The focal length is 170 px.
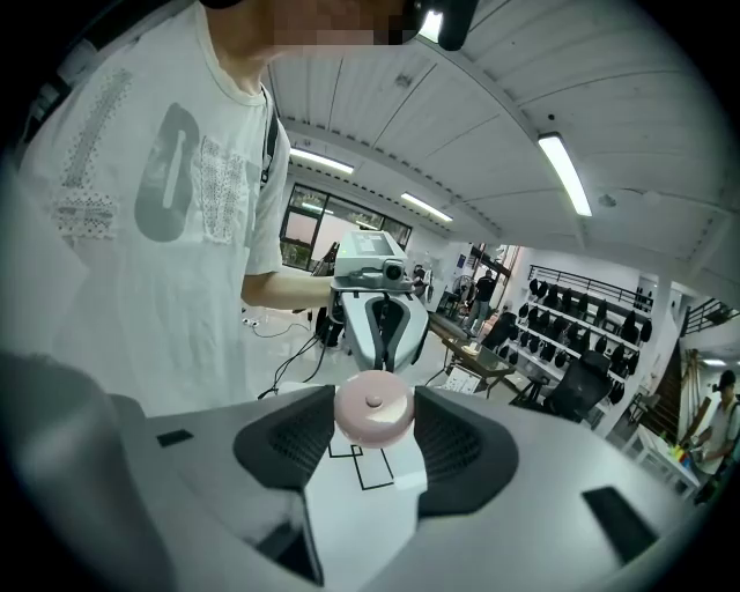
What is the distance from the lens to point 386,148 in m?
2.18

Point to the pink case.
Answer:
(372, 411)

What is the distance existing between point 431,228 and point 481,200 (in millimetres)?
2354

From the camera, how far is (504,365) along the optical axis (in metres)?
1.44

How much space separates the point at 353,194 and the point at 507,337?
474.8 centimetres

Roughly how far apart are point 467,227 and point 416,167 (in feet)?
8.10

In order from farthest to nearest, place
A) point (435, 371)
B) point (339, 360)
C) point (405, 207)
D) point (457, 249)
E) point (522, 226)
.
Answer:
point (457, 249) → point (405, 207) → point (522, 226) → point (435, 371) → point (339, 360)

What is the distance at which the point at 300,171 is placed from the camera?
367.0cm

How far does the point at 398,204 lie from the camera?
4411 mm

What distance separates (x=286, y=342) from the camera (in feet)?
6.39

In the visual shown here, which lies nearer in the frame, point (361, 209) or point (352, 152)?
point (352, 152)

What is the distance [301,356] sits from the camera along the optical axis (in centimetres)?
179.2

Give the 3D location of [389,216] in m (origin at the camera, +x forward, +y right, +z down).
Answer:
(4.706, 0.466, -2.430)

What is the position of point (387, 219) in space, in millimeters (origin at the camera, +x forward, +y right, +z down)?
(4770, 438, -2387)

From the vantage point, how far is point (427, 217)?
470.0cm

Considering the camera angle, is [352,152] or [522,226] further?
[522,226]

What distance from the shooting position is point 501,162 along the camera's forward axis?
5.062 feet

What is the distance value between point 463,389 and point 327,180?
5.02 metres
